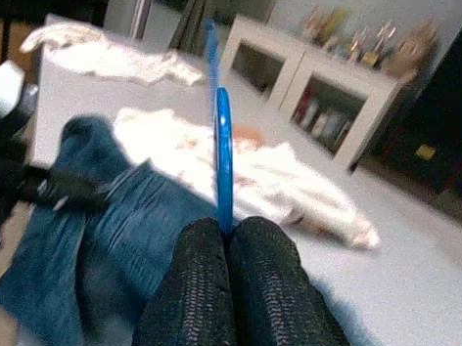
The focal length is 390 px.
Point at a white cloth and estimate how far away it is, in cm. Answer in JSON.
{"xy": [77, 47], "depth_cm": 100.1}
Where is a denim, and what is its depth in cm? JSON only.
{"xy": [81, 279], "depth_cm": 31.1}
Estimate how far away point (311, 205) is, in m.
0.577
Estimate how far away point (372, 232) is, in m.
0.613
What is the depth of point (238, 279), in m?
0.073
